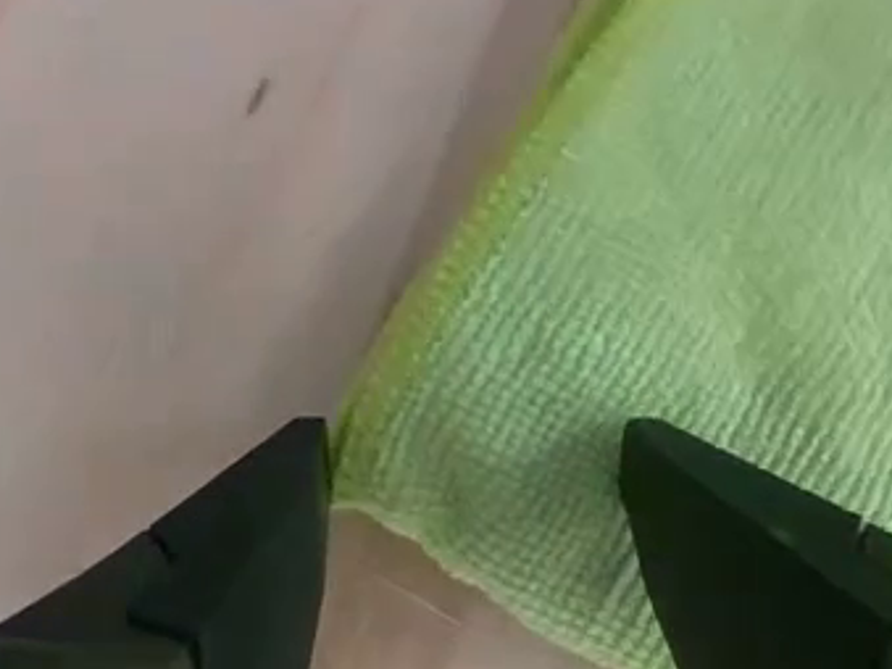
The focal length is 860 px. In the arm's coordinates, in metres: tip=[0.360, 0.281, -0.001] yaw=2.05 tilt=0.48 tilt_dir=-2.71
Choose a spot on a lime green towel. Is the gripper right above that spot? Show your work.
Lime green towel: at (861, 230)
Where the gripper would land: (498, 452)
Error right in the image ≈ 0.051 m
Error up in the image ≈ 0.030 m
Image right, in the arm's axes = (cos(yaw), sin(yaw)) = (cos(2.05), sin(2.05)) = (-0.461, 0.887)
Image up, in the arm's axes = (-sin(yaw), cos(yaw)) = (-0.887, -0.461)
Move = error right × image right + error up × image up = 0.051 × (-0.461, 0.887) + 0.030 × (-0.887, -0.461) = (-0.050, 0.031) m
Goal = tip + move = (0.360, 0.281) + (-0.050, 0.031) = (0.310, 0.312) m
Length of the move = √((-0.050)² + 0.031²) = 0.059 m
Lined up (within 0.02 m)? 0.059 ≥ 0.02, so no
